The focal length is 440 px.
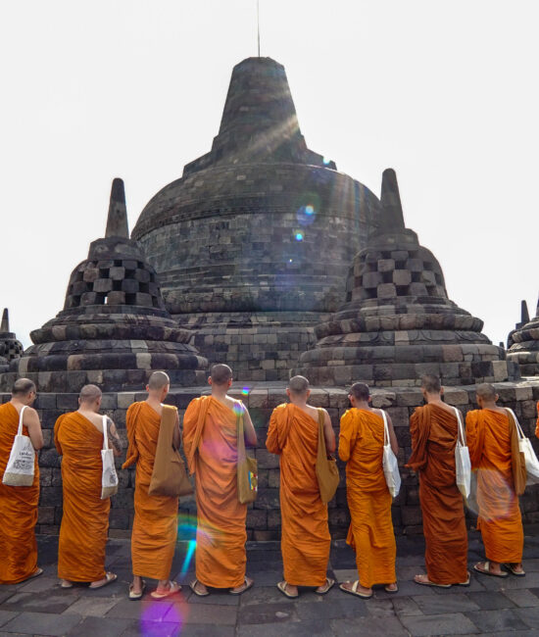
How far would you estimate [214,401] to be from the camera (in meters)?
4.34

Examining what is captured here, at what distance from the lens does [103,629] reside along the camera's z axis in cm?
351

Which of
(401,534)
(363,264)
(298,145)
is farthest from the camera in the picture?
(298,145)

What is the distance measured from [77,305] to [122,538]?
4.66 m

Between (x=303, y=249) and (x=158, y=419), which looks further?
(x=303, y=249)

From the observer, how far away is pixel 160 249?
661 inches

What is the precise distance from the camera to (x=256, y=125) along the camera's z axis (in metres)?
18.6

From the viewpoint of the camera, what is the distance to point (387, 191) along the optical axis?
9.48 meters

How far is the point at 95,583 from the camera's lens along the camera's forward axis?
4.25m

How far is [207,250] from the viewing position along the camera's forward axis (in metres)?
15.7

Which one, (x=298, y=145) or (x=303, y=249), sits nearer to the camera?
(x=303, y=249)

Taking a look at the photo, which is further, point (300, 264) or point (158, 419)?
point (300, 264)

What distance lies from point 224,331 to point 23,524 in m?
9.22

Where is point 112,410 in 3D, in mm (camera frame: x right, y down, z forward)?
(-2193, 1277, 6105)

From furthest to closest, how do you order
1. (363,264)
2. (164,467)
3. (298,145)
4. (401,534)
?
(298,145)
(363,264)
(401,534)
(164,467)

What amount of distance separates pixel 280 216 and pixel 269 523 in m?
11.9

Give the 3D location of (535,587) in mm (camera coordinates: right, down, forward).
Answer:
(2489, 2517, 4098)

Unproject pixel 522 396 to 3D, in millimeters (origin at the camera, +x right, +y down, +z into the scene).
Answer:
(3613, 1111, 6246)

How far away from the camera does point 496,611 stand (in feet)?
12.1

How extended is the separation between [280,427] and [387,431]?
104 centimetres

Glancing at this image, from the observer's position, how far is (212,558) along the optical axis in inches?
161

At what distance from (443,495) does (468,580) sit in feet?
2.70

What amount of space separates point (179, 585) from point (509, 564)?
3290 millimetres
